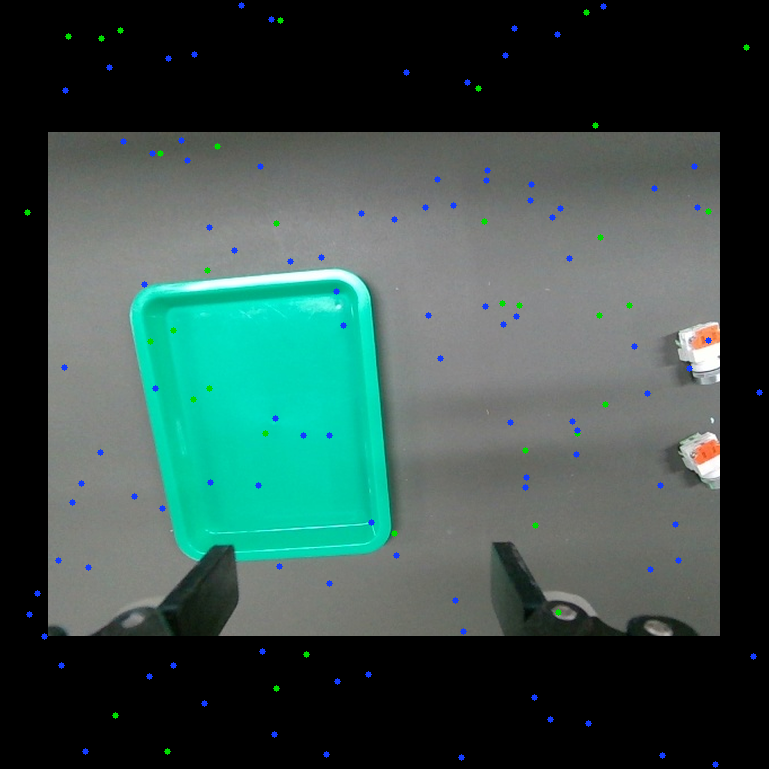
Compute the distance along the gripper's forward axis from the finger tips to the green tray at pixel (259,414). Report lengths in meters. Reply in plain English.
Along the gripper's pointing direction, the green tray at pixel (259,414) lies ahead of the fingertips by 0.362 metres.
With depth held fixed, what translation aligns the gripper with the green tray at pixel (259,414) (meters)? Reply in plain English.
To face the green tray at pixel (259,414) head-on, the hand should translate 0.150 metres to the left and 0.022 metres up.
